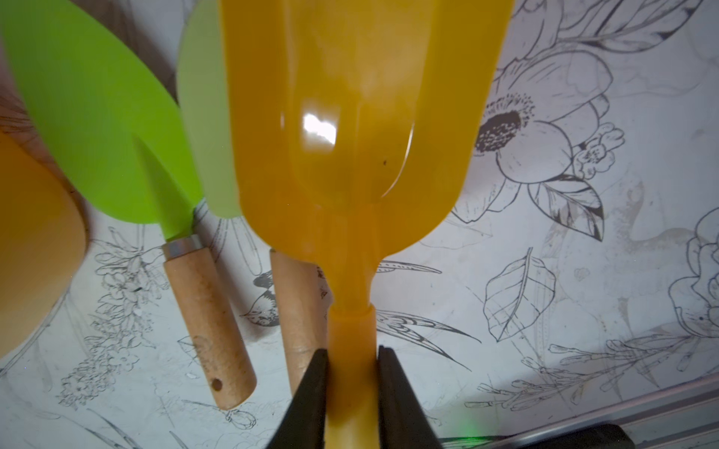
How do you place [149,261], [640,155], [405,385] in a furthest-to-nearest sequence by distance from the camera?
[149,261] → [640,155] → [405,385]

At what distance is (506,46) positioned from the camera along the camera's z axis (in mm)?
110

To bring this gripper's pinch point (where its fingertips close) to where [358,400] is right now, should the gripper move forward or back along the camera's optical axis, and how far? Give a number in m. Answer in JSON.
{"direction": "back", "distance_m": 0.020}

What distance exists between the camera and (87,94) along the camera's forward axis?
114mm

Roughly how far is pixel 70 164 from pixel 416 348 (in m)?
0.21

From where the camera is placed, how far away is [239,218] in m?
0.14

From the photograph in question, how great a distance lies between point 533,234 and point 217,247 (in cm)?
17.7

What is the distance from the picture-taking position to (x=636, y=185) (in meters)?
0.13

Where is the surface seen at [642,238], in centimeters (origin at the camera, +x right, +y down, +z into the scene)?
(15.4, 0.9, 13.4)

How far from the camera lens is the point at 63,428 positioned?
0.664ft

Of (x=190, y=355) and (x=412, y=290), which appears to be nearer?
(x=412, y=290)

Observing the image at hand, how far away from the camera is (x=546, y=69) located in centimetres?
11.2

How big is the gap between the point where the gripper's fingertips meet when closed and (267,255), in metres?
0.08

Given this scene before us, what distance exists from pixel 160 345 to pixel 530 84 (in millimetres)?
258

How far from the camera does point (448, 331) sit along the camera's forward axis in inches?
6.20

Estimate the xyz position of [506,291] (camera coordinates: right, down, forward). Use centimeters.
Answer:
(8.9, 3.9, 14.7)

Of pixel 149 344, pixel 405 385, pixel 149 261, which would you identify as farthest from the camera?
pixel 149 344

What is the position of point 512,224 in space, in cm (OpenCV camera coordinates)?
(8.5, 0.2, 13.5)

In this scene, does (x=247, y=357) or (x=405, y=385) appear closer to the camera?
(x=405, y=385)

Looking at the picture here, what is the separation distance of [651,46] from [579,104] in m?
0.03

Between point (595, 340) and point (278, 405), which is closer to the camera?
point (595, 340)

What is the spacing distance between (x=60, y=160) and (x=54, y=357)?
14.7cm

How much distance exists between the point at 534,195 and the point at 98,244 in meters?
0.25

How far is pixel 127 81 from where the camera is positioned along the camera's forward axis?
0.365 ft

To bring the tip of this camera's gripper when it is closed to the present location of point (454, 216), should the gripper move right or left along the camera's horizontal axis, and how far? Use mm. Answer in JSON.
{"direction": "right", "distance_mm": 53}

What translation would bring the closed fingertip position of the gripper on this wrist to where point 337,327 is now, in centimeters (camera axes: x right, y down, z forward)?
(-0.5, -2.0, -1.7)

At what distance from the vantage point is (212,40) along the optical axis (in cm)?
10.8
